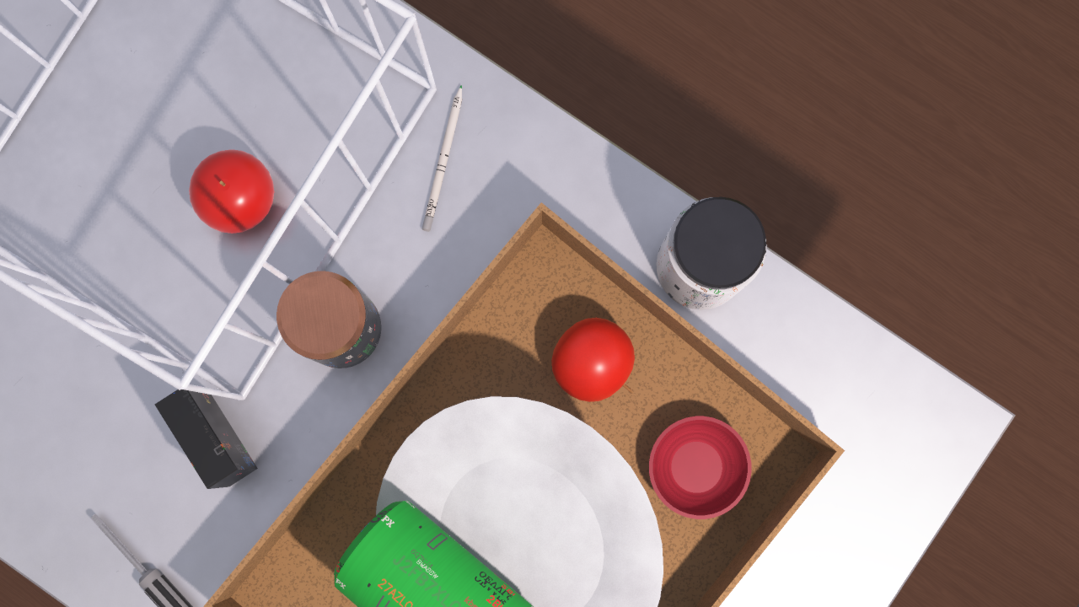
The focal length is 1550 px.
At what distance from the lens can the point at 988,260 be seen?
1929mm

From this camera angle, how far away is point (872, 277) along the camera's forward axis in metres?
1.93

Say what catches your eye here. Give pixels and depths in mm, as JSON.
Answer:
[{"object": "can", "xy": [328, 319], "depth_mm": 1141}, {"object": "box", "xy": [206, 437], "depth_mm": 1170}]

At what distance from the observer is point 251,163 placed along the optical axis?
122.6 centimetres

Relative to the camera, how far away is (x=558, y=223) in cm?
119.5

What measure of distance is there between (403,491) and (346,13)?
15.79 inches

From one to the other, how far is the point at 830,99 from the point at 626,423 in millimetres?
836

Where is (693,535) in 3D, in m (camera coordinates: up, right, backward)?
(-0.187, 0.124, -1.243)

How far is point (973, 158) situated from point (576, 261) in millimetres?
862

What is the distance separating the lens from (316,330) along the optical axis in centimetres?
114.0

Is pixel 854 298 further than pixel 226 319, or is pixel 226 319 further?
pixel 854 298

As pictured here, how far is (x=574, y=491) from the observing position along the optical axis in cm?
115.2

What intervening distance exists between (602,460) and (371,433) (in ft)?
0.72

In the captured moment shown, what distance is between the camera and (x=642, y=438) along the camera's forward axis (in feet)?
4.10

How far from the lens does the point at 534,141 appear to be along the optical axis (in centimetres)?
127.8

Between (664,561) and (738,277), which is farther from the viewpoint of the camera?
(664,561)

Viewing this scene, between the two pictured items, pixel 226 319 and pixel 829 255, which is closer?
pixel 226 319

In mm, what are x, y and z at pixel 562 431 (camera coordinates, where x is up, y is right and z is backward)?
(-94, 17, -1137)
